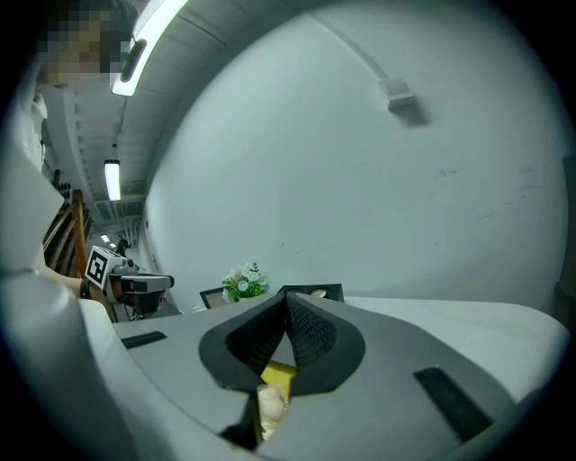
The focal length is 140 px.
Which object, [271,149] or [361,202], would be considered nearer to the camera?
[361,202]

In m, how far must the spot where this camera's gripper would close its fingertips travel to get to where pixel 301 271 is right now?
0.415

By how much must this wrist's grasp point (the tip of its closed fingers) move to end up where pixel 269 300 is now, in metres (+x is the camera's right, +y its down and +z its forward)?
(-0.006, 0.001, -0.012)

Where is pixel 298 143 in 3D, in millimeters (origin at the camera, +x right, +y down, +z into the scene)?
(42, -295, 427)

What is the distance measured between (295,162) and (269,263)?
16.38 inches

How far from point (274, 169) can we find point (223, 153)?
34.5 cm

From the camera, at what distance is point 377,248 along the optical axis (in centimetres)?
36.2

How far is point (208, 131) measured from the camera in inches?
25.97

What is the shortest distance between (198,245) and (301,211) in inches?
33.01

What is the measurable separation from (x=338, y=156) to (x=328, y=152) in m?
0.034

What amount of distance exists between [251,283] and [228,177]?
505mm

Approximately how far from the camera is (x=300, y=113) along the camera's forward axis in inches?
15.76

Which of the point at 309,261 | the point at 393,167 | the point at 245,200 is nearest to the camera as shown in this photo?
the point at 393,167

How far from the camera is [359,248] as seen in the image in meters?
0.388

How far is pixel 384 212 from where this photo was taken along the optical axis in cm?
33.8

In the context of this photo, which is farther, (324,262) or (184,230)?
(184,230)

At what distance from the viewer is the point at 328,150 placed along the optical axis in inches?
15.17

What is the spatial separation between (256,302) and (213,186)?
76.7 centimetres

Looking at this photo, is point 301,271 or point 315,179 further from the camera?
point 301,271

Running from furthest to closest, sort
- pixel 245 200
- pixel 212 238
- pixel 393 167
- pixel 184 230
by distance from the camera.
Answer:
1. pixel 184 230
2. pixel 212 238
3. pixel 245 200
4. pixel 393 167

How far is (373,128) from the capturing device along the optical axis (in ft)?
1.003

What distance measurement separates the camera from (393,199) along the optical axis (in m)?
0.320

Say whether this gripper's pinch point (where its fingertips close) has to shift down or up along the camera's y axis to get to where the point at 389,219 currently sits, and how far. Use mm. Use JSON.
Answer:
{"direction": "up", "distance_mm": 79}

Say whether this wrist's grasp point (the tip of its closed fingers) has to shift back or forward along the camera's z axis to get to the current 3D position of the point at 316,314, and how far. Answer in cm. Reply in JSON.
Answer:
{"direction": "back", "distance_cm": 3.2}

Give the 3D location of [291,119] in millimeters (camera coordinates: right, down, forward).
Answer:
(17, -401, 420)

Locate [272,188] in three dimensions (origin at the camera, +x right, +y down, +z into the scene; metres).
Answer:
(-0.055, -0.152, 0.507)

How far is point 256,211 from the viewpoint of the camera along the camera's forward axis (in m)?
0.561
